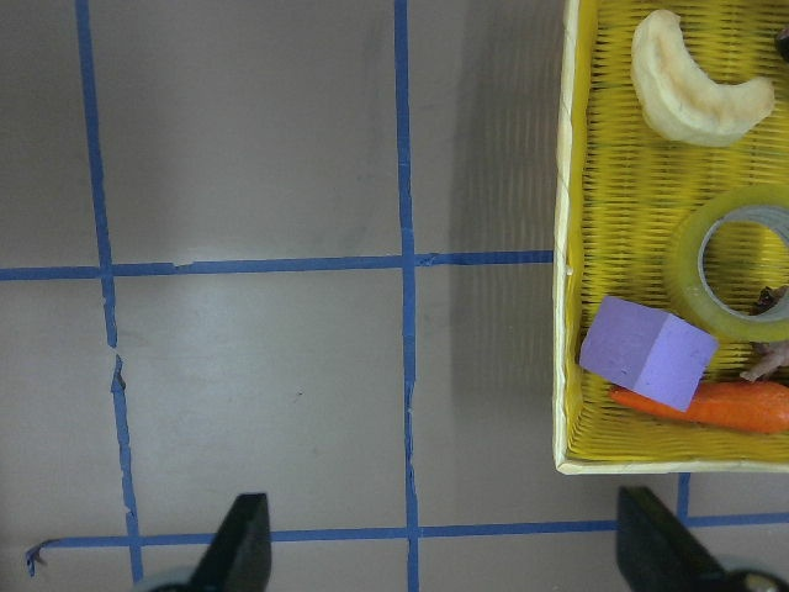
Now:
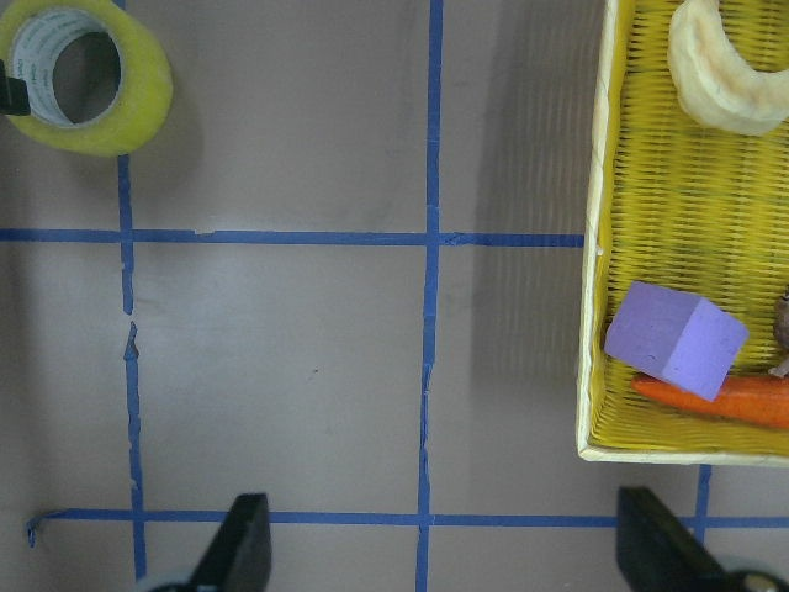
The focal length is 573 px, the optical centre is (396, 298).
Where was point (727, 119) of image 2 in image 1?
[691, 134]
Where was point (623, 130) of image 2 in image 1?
[590, 146]
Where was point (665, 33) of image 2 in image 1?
[628, 49]
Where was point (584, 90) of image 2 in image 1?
[551, 108]
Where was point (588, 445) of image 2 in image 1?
[566, 460]
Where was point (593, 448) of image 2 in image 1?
[571, 461]
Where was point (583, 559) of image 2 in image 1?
[570, 562]
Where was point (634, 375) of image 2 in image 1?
[610, 385]
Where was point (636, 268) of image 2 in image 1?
[609, 280]
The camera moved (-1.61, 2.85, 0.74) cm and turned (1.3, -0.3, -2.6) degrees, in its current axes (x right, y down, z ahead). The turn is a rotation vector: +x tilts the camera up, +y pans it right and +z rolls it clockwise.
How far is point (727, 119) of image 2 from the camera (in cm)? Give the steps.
Match in image 1: (691, 134)
Lens distortion: small
Corrected for the turn = (691, 134) rotated by (-1.3, 0.3, 2.6) degrees = (700, 161)
Shift in y = 161 - 119 = 42 px
Pixels from centre = 161 - 298 = -137 px
Depth = (focal length * move down - pixels from centre * move ahead) / shift = (573 * 2.85 - (-137) * 0.74) / 42 = (1633.05 - (-101.38)) / 42 = 1734.43 / 42 = 41.3 cm
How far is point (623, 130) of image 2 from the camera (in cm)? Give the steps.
Match in image 1: (590, 146)
Lens distortion: small
Corrected for the turn = (590, 146) rotated by (-1.3, 0.3, 2.6) degrees = (599, 169)
Shift in y = 169 - 130 = 39 px
Pixels from centre = 169 - 298 = -129 px
Depth = (focal length * move down - pixels from centre * move ahead) / shift = (573 * 2.85 - (-129) * 0.74) / 39 = (1633.05 - (-95.46)) / 39 = 1728.51 / 39 = 44.3 cm
